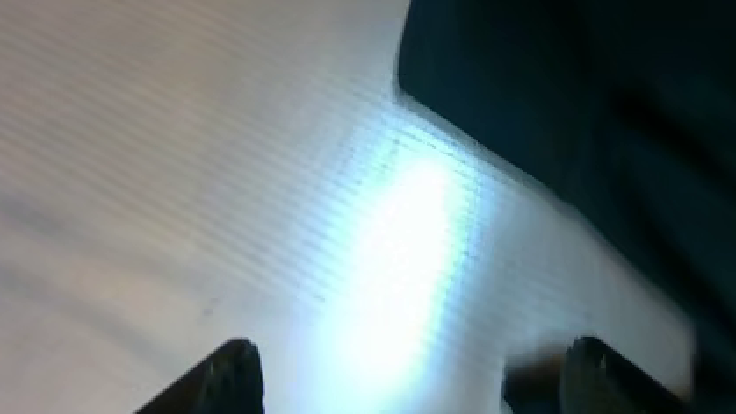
Expressed in the hand's own frame, the displacement to the black fabric located at column 687, row 35 is 0.084 meters right, 0.032 meters up and 0.100 meters forward.
